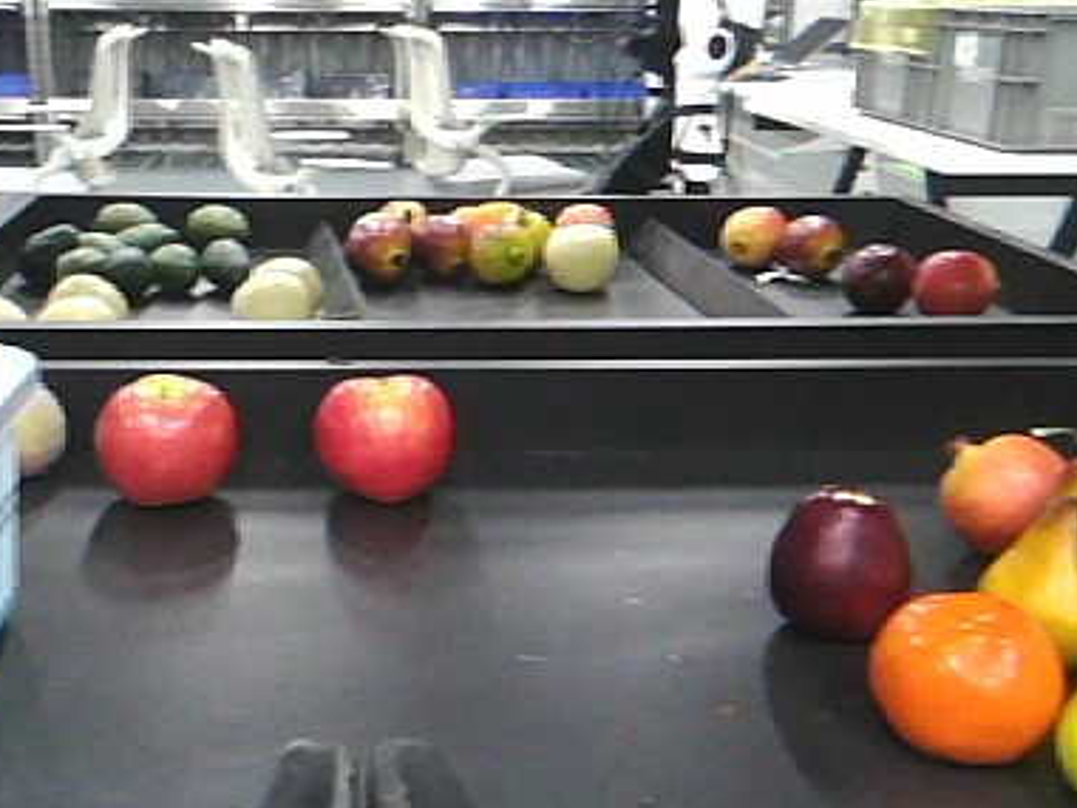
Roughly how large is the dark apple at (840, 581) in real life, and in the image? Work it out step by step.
Real size ≈ 8.4 cm
Edge pixels: (840, 486), (840, 639)
Size in pixels = 639 - 486 = 153 px
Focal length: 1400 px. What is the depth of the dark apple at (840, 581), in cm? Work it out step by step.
Depth = focal length × real size / size in pixels = 1400 × 8.4 / 153 = 76.9 cm
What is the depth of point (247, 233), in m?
1.838
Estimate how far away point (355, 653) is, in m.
0.773
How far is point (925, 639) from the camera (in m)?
0.659
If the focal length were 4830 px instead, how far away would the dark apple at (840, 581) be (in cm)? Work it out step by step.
Depth = focal length × real size / size in pixels = 4830 × 8.4 / 153 = 265.2 cm
